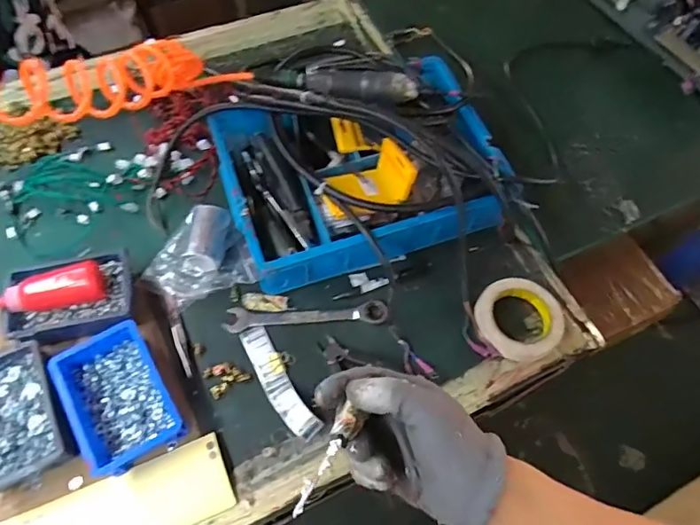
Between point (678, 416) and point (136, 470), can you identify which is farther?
point (678, 416)

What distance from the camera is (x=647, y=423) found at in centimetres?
153.7

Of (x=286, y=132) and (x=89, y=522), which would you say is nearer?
(x=89, y=522)

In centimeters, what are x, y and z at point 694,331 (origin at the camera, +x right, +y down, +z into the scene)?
(102.9, 20.5, 147.9)

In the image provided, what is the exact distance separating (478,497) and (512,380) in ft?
1.139

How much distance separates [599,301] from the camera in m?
1.092

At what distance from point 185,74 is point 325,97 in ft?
0.643

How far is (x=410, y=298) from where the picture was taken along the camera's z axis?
0.688 m

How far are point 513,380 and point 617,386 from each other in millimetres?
1195

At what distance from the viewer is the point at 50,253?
68.2 cm

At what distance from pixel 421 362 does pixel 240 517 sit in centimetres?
27.3

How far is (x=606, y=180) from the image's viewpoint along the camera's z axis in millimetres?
775

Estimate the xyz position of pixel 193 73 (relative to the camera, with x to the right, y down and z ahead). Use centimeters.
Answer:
(-20.8, -25.1, 65.7)

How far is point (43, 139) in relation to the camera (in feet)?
2.461

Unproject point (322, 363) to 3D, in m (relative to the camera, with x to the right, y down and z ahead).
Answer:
(-0.035, 0.126, 0.622)

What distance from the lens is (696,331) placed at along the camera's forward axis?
1482 millimetres

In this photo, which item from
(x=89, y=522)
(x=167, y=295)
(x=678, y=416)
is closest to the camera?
(x=89, y=522)

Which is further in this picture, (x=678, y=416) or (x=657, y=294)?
(x=678, y=416)

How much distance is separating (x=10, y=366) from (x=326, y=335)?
0.368 metres

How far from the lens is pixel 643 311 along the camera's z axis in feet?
3.571

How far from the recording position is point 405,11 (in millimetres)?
1214

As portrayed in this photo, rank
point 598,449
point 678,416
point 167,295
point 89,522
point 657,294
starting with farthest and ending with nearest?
point 678,416 → point 598,449 → point 657,294 → point 167,295 → point 89,522

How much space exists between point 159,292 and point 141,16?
4.512 feet
